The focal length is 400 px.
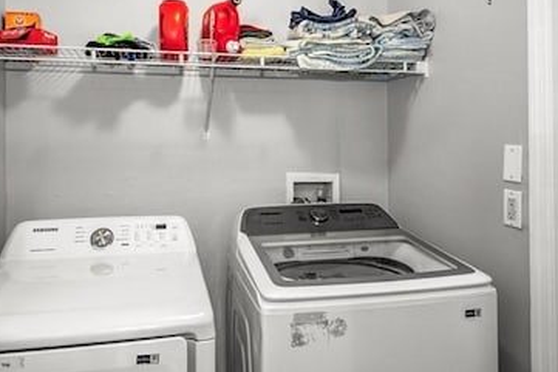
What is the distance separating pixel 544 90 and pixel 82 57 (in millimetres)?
1648

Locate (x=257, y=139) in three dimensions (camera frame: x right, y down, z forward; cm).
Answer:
(-11, -23, 192)

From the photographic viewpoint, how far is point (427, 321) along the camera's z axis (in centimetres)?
120

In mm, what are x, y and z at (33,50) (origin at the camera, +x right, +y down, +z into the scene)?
(-898, -498, 1384)

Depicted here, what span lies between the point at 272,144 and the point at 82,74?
3.00 feet

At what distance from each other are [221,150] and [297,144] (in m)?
0.38

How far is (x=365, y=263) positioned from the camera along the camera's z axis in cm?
166

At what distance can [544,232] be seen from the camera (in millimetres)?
1240

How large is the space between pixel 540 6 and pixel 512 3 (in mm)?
122

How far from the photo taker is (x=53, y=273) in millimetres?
1300

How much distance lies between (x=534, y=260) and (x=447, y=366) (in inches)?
16.4

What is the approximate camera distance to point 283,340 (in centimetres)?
111

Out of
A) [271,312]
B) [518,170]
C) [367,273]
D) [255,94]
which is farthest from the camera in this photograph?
[255,94]

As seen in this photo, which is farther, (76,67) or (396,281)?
(76,67)

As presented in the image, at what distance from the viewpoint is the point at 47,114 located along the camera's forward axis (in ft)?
5.47

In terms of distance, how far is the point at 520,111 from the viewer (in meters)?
1.30

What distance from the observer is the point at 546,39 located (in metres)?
1.19

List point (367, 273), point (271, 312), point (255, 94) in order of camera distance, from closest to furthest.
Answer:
point (271, 312)
point (367, 273)
point (255, 94)

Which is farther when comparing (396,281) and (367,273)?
(367,273)

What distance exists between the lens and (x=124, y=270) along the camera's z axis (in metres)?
1.34

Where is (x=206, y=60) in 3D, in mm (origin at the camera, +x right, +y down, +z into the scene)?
(-304, -519, 1601)

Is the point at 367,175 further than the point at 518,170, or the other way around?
the point at 367,175

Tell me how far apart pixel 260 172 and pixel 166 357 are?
1083 mm
